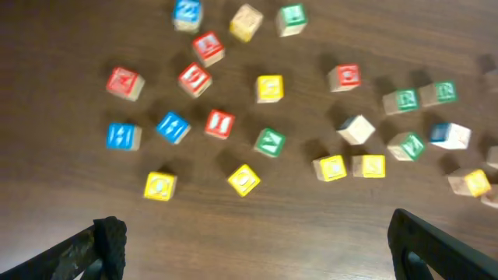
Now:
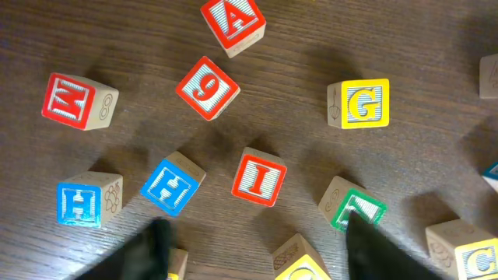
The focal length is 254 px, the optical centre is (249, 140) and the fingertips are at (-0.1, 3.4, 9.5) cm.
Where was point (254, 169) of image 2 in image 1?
[217, 116]
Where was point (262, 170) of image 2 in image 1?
[222, 117]
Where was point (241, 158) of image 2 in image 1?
[211, 112]
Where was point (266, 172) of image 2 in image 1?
[224, 118]
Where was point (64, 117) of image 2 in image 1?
[117, 90]
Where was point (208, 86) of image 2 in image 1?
[195, 76]
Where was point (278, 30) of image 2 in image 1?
[231, 55]
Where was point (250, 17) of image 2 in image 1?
[216, 46]
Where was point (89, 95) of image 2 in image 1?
[133, 78]
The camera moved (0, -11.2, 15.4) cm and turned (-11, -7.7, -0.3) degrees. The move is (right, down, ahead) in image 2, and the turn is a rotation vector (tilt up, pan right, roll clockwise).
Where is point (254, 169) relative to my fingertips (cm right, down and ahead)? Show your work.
Same point in image 1: (217, 116)
Lens distortion: small
With the camera's turn undone = (217, 116) rotated by (11, 7.7, 0.3) degrees = (251, 66)
Shift in y = 66 - 169 = -103 px
Pixels from centre = 66 - 140 = -74 px
Depth = (focal length × move down - pixels from centre × move ahead) / shift = (254 × (-11.2) - (-74) × 15.4) / (-103) = (-2844.8 - (-1139.6)) / (-103) = -1705.2 / (-103) = 16.6 cm
Right of the camera = (x - centre x) × depth / focal length = (254 - 249) × 16.6 / 254 = 0.3 cm
Down from the camera = (y - centre y) × depth / focal length = (169 - 140) × 16.6 / 254 = 1.9 cm
Offset = (right, down, depth) - fingertips = (0.3, 1.9, 16.6) - (-0.1, 3.4, 9.5) = (0.4, -1.5, 7.1) cm
If I closed now, would that point be between the fingertips? no
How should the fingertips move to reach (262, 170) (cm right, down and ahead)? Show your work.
Same point in image 1: (222, 117)
Lens distortion: small
With the camera's turn undone = (222, 117) rotated by (11, 7.7, 0.3) degrees = (256, 66)
Shift in y = 66 - 170 = -104 px
Pixels from centre = 66 - 140 = -74 px
Depth = (focal length × move down - pixels from centre × move ahead) / shift = (254 × (-11.2) - (-74) × 15.4) / (-104) = (-2844.8 - (-1139.6)) / (-104) = -1705.2 / (-104) = 16.4 cm
Right of the camera = (x - centre x) × depth / focal length = (262 - 249) × 16.4 / 254 = 0.8 cm
Down from the camera = (y - centre y) × depth / focal length = (170 - 140) × 16.4 / 254 = 1.9 cm
Offset = (right, down, depth) - fingertips = (0.8, 1.9, 16.4) - (-0.1, 3.4, 9.5) = (0.9, -1.5, 6.9) cm
If I closed now, would that point be between the fingertips? no
